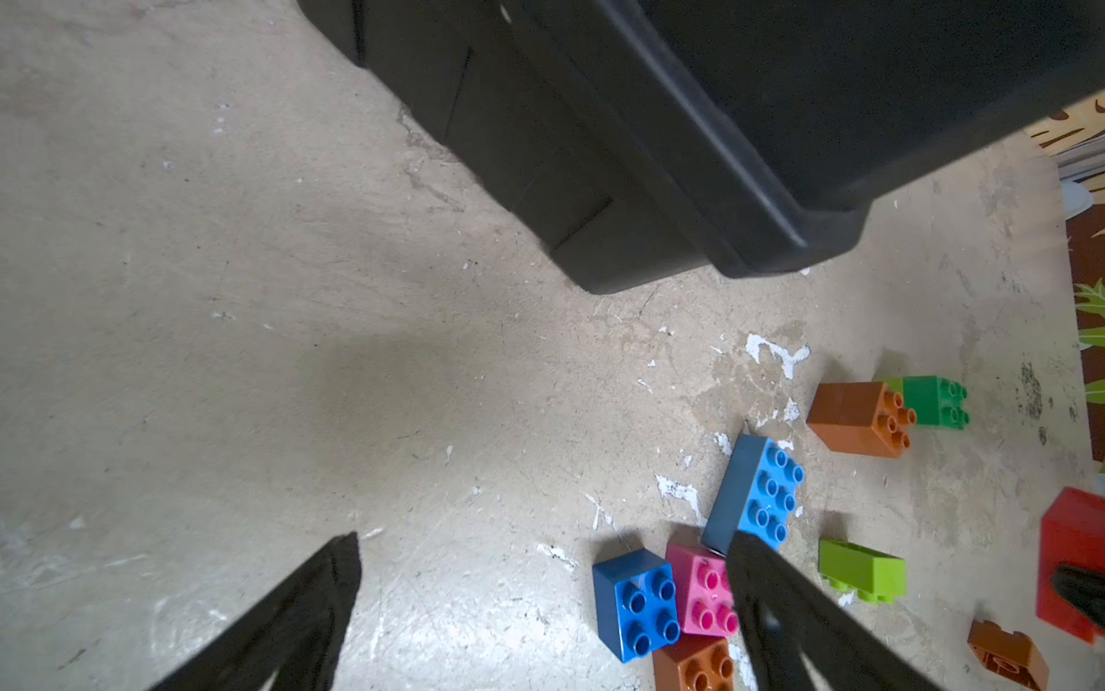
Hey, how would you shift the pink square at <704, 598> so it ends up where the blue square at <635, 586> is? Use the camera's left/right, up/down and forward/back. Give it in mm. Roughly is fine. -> 36 left, 14 up, 14 back
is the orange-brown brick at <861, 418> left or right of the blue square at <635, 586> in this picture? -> right
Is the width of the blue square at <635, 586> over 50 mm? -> No.
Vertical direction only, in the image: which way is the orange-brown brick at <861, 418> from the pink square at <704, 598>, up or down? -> up
